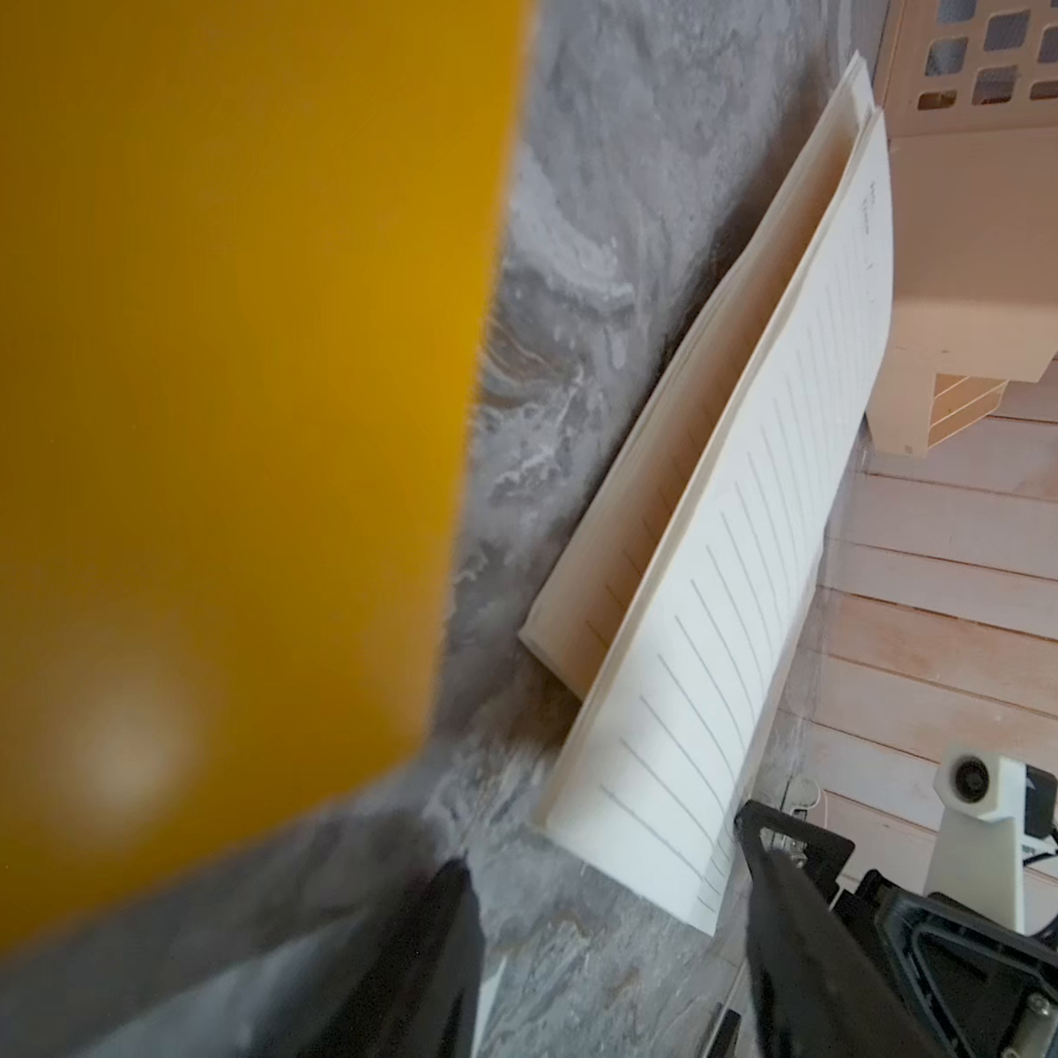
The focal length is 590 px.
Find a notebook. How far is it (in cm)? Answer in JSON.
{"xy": [669, 607], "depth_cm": 11.0}
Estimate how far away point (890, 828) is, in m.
0.594
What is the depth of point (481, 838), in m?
0.106
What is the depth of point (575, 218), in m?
0.095
